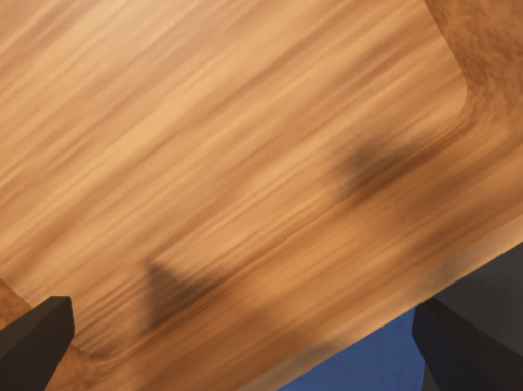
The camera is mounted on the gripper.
The bin @ x=201, y=138 lies ahead of the gripper tips, along the gripper axis, by 44mm.
You point straight at the bin @ x=201, y=138 after moving 17mm to the left and 46mm up.
The TCP, moving up or down in the tool frame to center on the spot at x=474, y=10, needs to go 89mm up.
